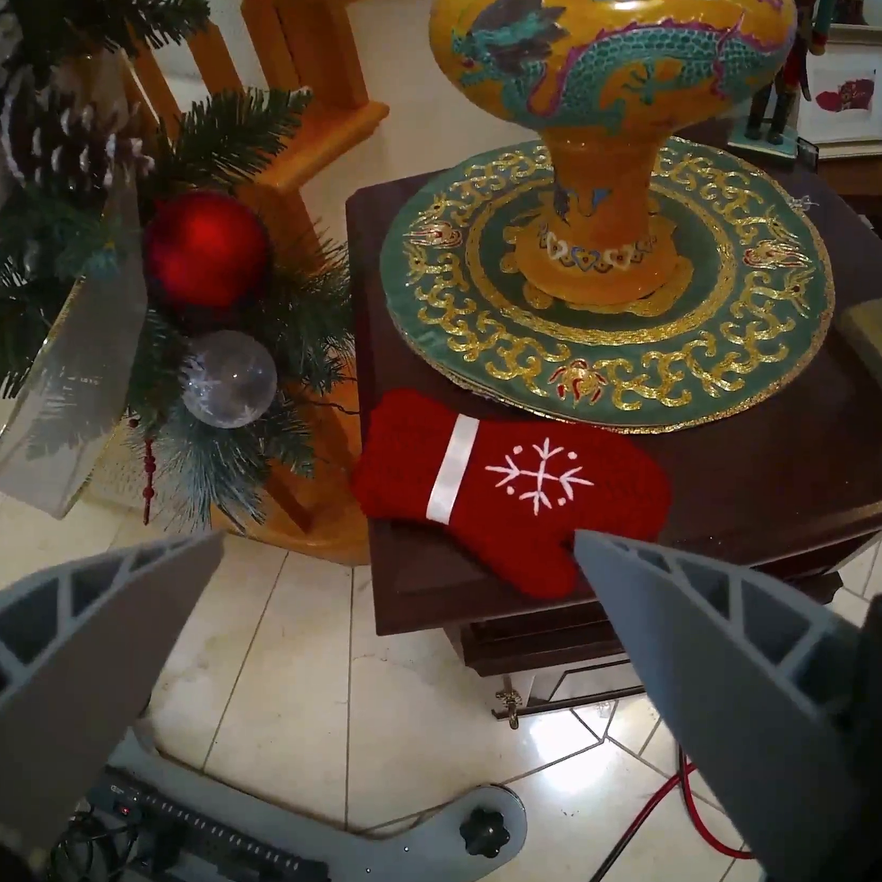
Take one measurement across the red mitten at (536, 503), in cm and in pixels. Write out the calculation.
Real size ≈ 11.9 cm
Edge pixels: (362, 452), (653, 538)
Size in the image = sqrt((653 - 362)^2 + (538 - 452)^2) = 303 px
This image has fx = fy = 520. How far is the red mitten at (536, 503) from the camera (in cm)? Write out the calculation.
Depth = focal length * real size / size in the image = 520 * 11.9 / 303 = 20.4 cm
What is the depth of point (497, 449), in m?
0.214
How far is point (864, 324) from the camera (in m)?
0.218
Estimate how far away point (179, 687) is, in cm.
85.7
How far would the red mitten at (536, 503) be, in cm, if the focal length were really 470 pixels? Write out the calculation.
Depth = focal length * real size / size in the image = 470 * 11.9 / 303 = 18.5 cm
